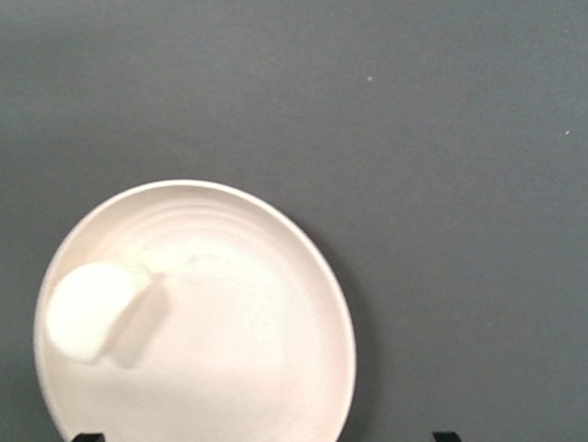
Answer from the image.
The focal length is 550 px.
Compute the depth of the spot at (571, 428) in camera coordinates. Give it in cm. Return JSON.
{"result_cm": 28.9}

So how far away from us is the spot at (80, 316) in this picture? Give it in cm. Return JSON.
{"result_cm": 30.6}

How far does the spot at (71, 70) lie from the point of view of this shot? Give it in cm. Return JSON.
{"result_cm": 35.2}

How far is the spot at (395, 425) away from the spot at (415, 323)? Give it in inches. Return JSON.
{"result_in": 2.4}

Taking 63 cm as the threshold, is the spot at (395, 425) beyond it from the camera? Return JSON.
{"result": false}

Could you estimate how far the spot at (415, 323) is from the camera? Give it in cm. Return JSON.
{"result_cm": 30.7}

